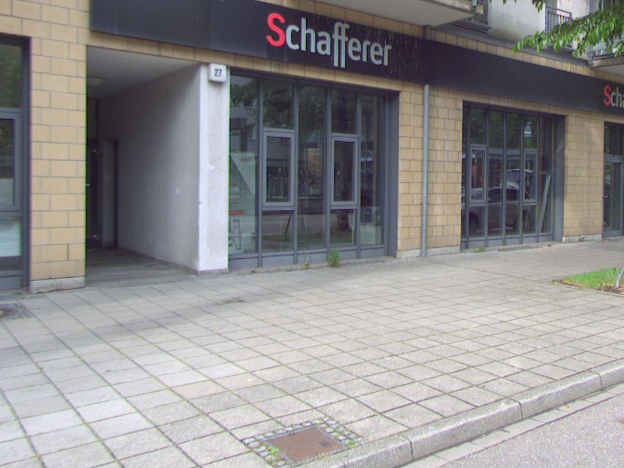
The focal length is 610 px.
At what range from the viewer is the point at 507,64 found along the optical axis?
12.1 metres

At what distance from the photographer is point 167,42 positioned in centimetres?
849

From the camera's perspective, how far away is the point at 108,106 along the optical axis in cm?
1260

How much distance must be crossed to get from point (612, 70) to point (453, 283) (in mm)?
9567

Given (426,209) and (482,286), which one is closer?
(482,286)

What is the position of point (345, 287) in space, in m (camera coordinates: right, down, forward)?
(0.47, 0.68, 8.11)

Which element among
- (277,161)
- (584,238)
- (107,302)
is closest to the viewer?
(107,302)

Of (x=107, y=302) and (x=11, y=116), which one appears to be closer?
(x=107, y=302)

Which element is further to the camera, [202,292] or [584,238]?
[584,238]

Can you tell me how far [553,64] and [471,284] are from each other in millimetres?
7326

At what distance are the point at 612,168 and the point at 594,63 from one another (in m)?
4.31

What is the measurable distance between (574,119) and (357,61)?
665 cm

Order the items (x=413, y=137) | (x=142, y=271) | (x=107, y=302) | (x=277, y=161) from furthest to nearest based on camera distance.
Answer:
(x=277, y=161) → (x=413, y=137) → (x=142, y=271) → (x=107, y=302)

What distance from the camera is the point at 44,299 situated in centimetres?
748

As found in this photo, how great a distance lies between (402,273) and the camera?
920 centimetres

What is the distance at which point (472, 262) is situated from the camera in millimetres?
10421

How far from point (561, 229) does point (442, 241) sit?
4302mm

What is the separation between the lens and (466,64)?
11456 mm

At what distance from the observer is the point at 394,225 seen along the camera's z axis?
1125 centimetres

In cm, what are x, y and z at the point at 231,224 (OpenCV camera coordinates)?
(-137, -16, 1089)

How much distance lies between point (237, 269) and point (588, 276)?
17.6 ft

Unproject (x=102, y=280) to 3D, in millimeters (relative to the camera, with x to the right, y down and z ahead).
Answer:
(-2749, 585, 8640)

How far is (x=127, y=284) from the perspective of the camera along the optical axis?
843cm
